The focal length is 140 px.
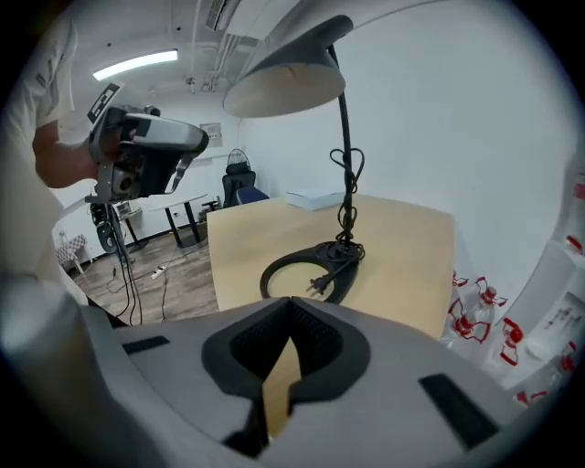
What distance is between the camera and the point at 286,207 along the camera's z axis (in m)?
0.711

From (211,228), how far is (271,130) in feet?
5.942

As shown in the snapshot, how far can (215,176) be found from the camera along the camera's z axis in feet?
9.050

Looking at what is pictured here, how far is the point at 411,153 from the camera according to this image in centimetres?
57.9

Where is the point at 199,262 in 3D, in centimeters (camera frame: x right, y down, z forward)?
(-125.3, 42.1, 162.6)

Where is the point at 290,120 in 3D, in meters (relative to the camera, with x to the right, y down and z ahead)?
(-0.033, -1.263, 1.319)

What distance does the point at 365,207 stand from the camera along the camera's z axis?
25.02 inches

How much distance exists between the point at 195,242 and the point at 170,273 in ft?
2.681

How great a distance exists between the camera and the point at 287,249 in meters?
0.345

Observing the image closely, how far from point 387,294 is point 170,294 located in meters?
1.788

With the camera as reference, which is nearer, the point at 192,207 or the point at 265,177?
the point at 265,177

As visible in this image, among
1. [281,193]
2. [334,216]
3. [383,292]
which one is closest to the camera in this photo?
[383,292]

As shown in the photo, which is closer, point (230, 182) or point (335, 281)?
point (335, 281)

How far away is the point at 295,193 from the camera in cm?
70.4

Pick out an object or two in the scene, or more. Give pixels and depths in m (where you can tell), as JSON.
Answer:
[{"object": "unplugged cord", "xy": [321, 281]}, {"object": "shade", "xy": [287, 69]}, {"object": "stem", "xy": [347, 146], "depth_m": 0.197}]

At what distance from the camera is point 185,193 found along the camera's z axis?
8.364 ft

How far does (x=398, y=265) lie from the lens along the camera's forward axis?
24.7cm

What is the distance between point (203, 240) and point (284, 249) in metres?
2.428
